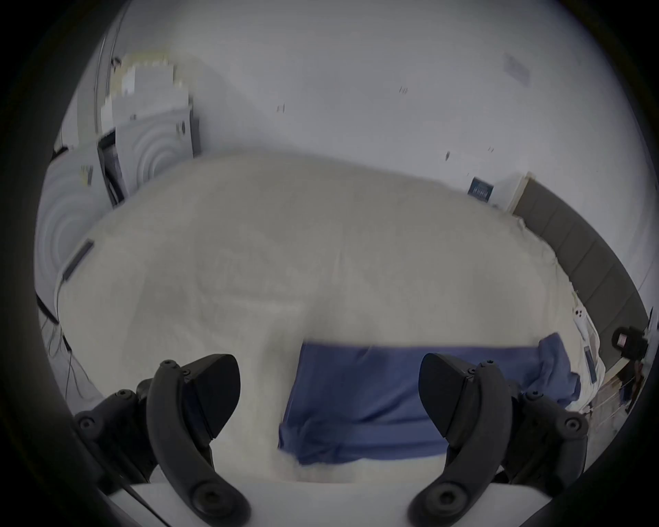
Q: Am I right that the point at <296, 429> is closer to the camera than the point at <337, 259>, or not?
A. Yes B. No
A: A.
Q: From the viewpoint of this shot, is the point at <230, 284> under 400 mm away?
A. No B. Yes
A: B.
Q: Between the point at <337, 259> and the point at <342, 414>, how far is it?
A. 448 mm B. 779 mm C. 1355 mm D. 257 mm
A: D.
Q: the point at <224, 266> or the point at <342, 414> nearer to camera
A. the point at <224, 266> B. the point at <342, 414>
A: B.
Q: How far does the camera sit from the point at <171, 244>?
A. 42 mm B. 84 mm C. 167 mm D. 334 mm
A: D.
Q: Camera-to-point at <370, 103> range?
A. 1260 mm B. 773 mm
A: B.
